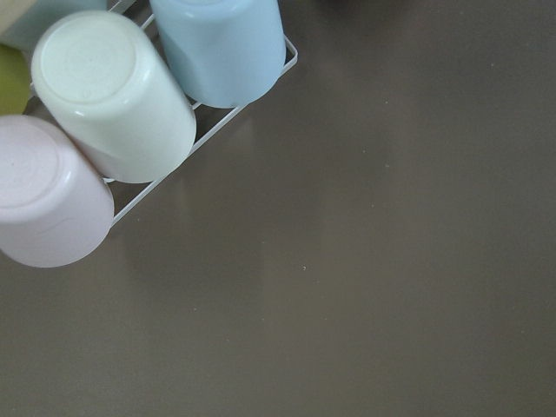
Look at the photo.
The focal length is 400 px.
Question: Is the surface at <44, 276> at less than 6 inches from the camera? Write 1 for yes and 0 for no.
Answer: 0

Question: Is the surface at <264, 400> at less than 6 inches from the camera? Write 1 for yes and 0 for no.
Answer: 0

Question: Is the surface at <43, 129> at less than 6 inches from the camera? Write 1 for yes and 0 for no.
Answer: 0

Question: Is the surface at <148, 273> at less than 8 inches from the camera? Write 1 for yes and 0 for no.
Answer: 0

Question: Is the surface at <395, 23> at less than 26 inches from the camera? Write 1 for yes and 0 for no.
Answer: 1

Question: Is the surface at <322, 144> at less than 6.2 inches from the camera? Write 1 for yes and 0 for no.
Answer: 0

